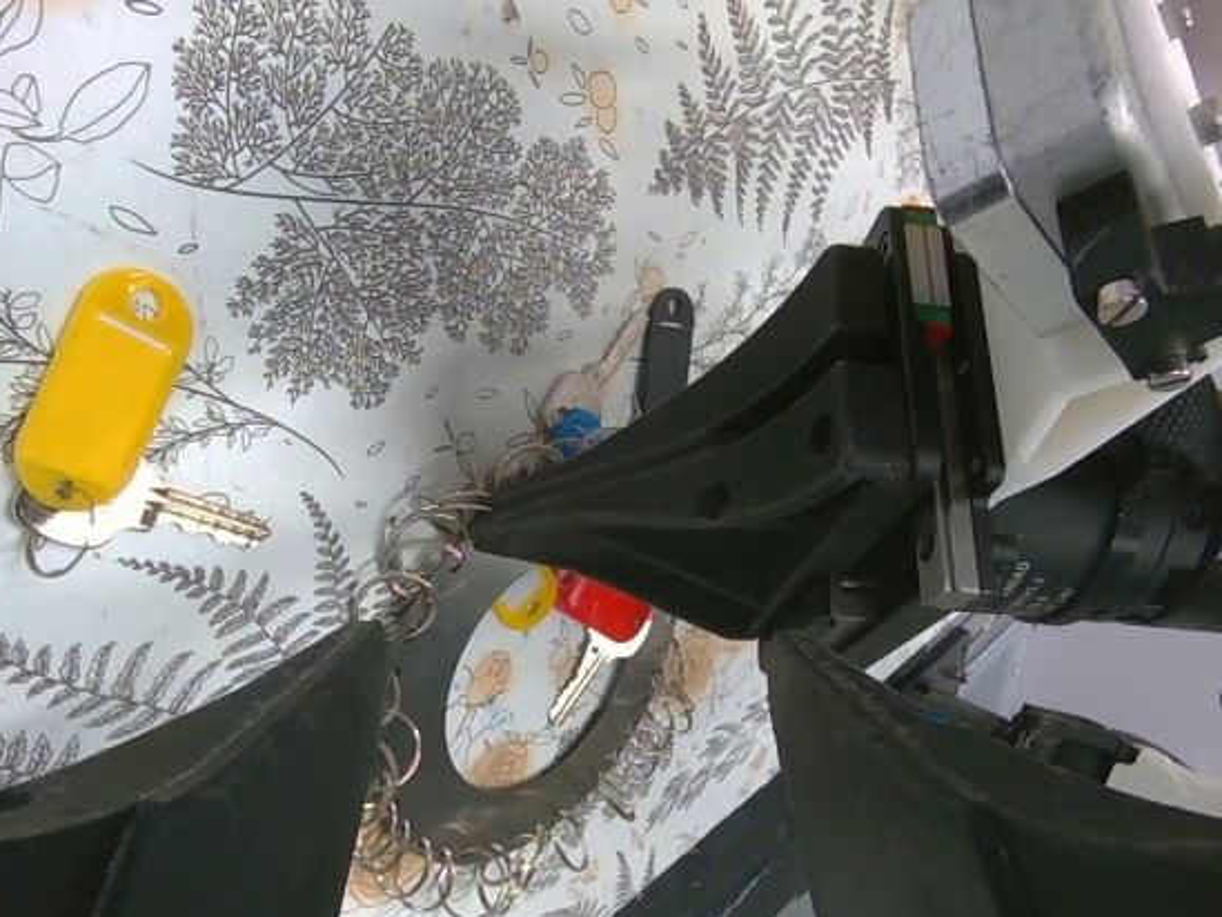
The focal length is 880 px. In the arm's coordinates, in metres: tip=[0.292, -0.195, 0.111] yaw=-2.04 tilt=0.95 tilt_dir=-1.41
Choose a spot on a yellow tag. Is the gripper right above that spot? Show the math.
Yellow tag: at (125, 339)
Where the gripper would land: (282, 520)
Gap right in the picture ≈ -0.029 m
Gap up in the picture ≈ 0.047 m
Picture right, in the arm's axes = (cos(yaw), sin(yaw)) = (cos(-2.04), sin(-2.04)) = (-0.452, -0.892)
Picture up, in the arm's axes = (-sin(yaw), cos(yaw)) = (0.892, -0.452)
Move = gap right · picture right + gap up · picture up = -0.029 · (-0.452, -0.892) + 0.047 · (0.892, -0.452) = (0.055, 0.005) m
Target = tip + move = (0.292, -0.195) + (0.055, 0.005) = (0.347, -0.190) m
Length of the move = √(0.055² + 0.005²) = 0.055 m
Lined up (within 0.02 m)? 0.055 ≥ 0.02, so no
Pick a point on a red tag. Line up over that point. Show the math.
Red tag: at (582, 606)
Where the gripper would land: (282, 520)
Gap right in the picture ≈ 0.099 m
Gap up in the picture ≈ -0.055 m
Picture right, in the arm's axes = (cos(yaw), sin(yaw)) = (cos(-2.04), sin(-2.04)) = (-0.452, -0.892)
Picture up, in the arm's axes = (-sin(yaw), cos(yaw)) = (0.892, -0.452)
Move = gap right · picture right + gap up · picture up = 0.099 · (-0.452, -0.892) + (-0.055) · (0.892, -0.452) = (-0.094, -0.063) m
Target = tip + move = (0.292, -0.195) + (-0.094, -0.063) = (0.198, -0.258) m
Length of the move = √((-0.094)² + (-0.063)²) = 0.113 m
Lined up before moving (within 0.02 m)? 0.113 ≥ 0.02, so no
